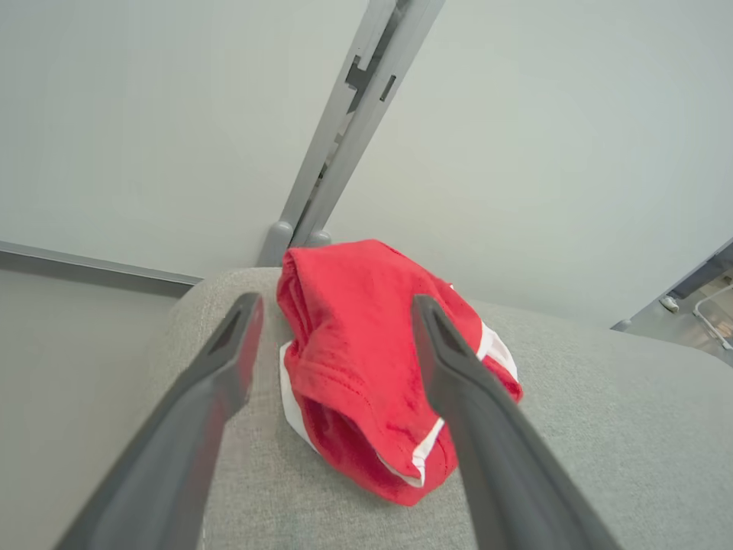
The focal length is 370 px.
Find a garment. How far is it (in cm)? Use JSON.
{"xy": [361, 352], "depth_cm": 17.9}
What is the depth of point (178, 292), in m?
0.702
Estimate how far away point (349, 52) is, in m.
0.458
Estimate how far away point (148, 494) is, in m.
0.057
